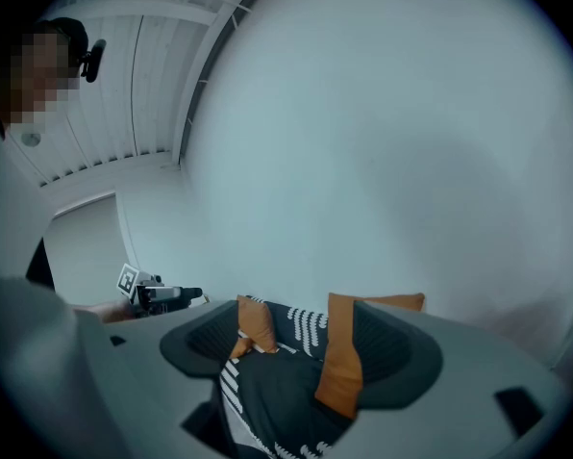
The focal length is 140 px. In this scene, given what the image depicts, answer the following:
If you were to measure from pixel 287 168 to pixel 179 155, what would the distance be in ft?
6.75

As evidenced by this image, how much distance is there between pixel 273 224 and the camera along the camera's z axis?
77.9 cm

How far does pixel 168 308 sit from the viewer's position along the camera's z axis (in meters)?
0.27

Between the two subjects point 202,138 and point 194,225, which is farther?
point 194,225

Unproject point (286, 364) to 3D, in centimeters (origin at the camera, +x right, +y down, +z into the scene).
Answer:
(-1.3, 80.6, 68.2)

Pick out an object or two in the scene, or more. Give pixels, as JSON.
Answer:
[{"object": "pillow", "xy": [344, 364]}]

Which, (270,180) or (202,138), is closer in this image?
(270,180)

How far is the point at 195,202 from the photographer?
176.9 cm

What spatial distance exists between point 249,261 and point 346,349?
2.845ft

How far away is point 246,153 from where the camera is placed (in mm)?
791

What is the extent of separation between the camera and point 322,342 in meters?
0.62

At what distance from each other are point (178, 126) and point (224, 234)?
1400 millimetres

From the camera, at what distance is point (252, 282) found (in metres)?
1.18

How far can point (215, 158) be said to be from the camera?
108.1cm

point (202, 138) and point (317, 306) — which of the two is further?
point (202, 138)

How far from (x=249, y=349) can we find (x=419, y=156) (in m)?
1.39

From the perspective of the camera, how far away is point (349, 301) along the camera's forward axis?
508mm

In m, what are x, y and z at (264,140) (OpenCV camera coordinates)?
(-0.113, -0.451, 0.666)
